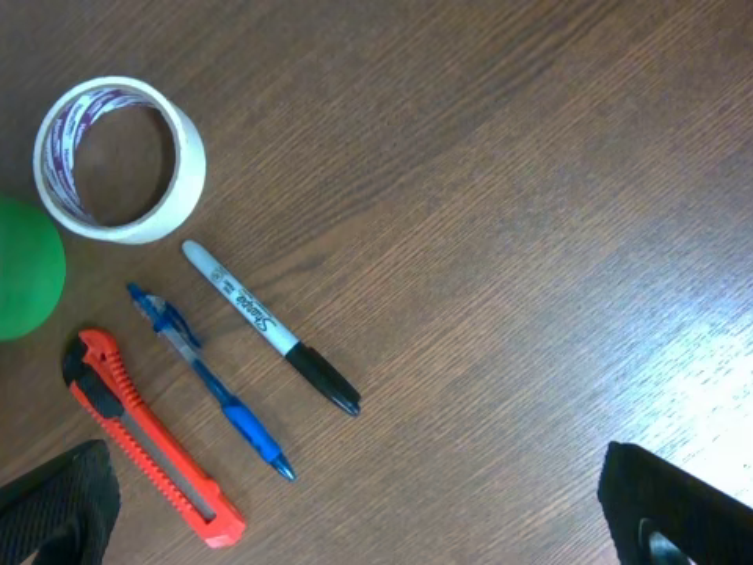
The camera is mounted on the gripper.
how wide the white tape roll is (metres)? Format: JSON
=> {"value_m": 0.094}
